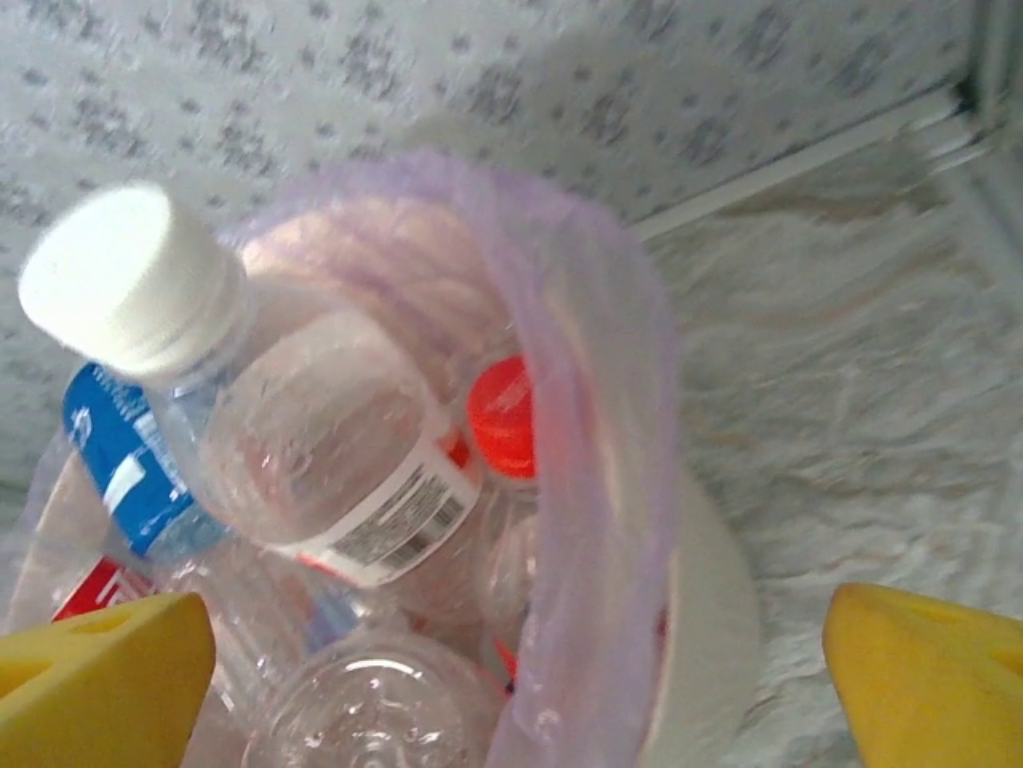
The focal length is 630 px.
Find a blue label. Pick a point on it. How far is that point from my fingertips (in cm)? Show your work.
Where the fingertips would meet: pixel (520, 621), depth ≈ 9.3 cm
Blue label: pixel (115, 436), depth ≈ 21.9 cm
Ahead = object depth − fingertip depth = 21.9 − 9.3 = 12.6 cm
Right of the fingertips ≈ -14.2 cm
Down from the fingertips ≈ -1.7 cm
Total distance = √(ahead² + right² + down²) = √(12.6² + (-14.2)² + (-1.7)²) = 19.1 cm
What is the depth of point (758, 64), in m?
0.435
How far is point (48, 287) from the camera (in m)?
0.106
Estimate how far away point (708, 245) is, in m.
0.497
